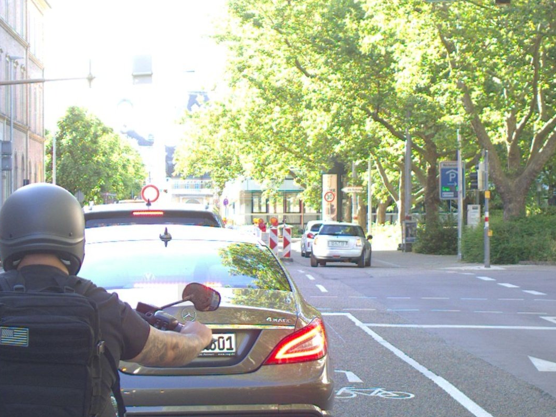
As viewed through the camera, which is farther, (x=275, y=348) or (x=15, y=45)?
(x=15, y=45)

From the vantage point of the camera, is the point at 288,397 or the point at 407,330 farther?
the point at 407,330

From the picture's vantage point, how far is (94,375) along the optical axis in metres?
4.88

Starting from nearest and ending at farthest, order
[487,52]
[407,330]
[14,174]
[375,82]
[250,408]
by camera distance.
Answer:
[250,408], [407,330], [487,52], [375,82], [14,174]

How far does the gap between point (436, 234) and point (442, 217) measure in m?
6.05

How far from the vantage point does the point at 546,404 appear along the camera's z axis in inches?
578

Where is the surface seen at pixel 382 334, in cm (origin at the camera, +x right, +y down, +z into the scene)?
(133, 159, 2279)

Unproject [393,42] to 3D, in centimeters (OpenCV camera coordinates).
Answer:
(390, -556, 6082)

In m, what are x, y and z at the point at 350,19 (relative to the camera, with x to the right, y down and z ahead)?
(2.81, -7.30, 70.26)

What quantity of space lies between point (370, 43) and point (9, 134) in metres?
16.5

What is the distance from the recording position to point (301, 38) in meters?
76.0

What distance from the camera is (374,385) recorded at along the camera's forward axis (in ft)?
52.4

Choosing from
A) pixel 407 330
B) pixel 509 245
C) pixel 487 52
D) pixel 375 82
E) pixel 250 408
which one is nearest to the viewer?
pixel 250 408

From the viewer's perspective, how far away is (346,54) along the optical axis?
71.1 meters

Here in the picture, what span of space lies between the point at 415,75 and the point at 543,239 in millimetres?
7912

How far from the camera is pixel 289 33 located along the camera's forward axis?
7778 cm

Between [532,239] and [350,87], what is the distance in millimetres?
17647

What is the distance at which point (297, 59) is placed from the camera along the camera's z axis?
76350 mm

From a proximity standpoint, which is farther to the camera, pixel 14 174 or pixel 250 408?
pixel 14 174

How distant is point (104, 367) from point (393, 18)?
175ft

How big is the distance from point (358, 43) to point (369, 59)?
6.36ft

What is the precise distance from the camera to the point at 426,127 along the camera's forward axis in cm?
6914

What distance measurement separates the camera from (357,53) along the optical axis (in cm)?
7082
